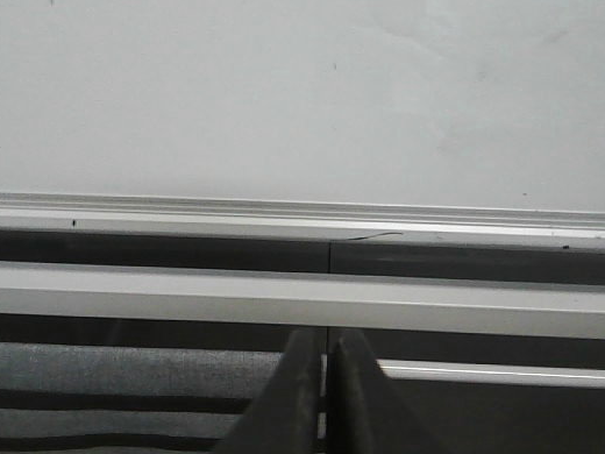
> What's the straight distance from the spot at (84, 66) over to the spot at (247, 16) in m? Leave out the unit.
0.068
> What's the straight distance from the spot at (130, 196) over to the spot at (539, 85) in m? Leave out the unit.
0.179
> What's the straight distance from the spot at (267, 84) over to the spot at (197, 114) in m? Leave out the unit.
0.032
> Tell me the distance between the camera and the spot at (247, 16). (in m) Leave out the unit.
0.211
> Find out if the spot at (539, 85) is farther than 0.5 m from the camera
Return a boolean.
false
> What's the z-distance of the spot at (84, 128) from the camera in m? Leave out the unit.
0.243
